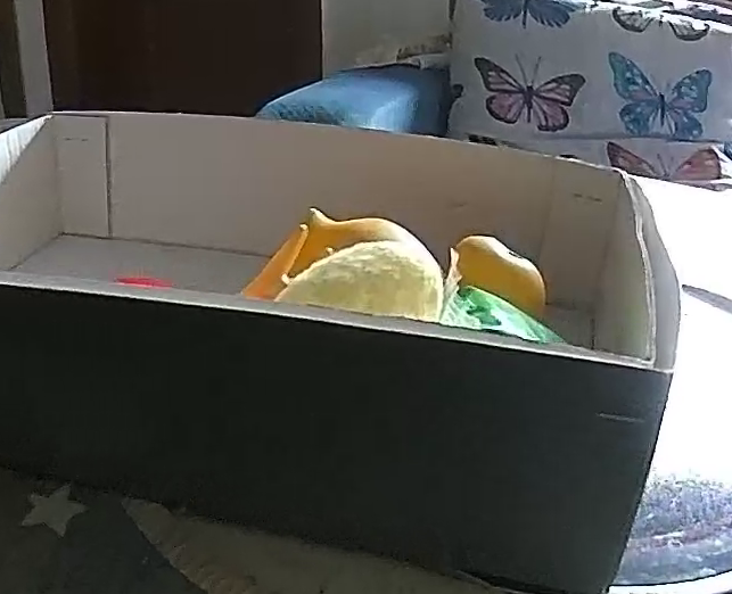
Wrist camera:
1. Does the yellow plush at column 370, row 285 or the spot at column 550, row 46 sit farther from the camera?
The spot at column 550, row 46.
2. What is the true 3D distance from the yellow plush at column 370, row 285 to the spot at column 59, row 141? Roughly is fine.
23 centimetres.
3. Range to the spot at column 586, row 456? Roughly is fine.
20 centimetres.
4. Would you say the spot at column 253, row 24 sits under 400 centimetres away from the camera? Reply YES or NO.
YES.
